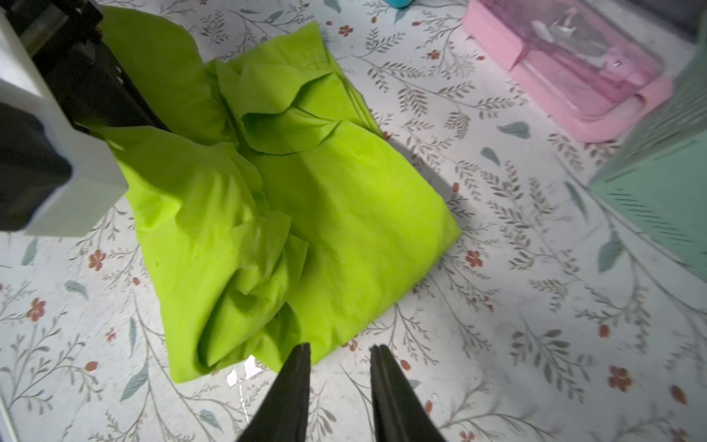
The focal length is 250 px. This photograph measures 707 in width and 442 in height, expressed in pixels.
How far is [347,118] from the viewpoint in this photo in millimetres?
256

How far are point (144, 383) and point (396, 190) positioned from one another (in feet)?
0.89

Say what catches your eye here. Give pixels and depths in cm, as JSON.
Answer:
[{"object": "shorts", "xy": [324, 210], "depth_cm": 23.2}, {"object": "white scrap", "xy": [249, 369], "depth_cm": 21.1}]

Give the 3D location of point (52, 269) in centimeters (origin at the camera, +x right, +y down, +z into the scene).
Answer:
(-28.8, 4.8, 24.4)

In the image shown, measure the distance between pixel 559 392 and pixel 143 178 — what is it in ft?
1.05

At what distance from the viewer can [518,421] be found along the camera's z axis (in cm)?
19.2

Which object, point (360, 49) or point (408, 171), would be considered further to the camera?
point (360, 49)

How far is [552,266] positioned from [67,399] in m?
0.44

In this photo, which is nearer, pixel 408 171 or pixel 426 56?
pixel 408 171

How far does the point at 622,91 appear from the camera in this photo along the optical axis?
249 millimetres

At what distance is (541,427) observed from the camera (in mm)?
189

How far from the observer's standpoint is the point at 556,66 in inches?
10.27

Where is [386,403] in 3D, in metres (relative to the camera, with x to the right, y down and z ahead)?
(0.011, 0.047, 0.066)

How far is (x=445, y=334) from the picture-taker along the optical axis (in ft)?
0.69

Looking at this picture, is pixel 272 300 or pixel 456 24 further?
pixel 456 24

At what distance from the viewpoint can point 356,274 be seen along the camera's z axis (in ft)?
0.69

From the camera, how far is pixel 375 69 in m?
0.29

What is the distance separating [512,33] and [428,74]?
8.6 centimetres
